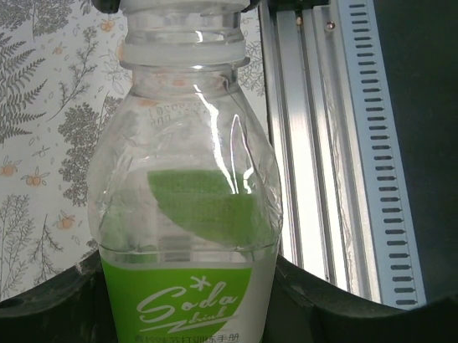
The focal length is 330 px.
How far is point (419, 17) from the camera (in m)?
0.370
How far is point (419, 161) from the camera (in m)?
0.334
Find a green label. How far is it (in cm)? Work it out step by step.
Location: (176, 307)
Edge pixels: (112, 310), (237, 316)
Size in the image = sqrt((237 - 112)^2 + (316 - 310)^2) = 125 px
Actual size ≈ 3.7 cm
Depth = focal length * actual size / size in the image = 330 * 3.7 / 125 = 9.8 cm
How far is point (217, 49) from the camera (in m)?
0.076
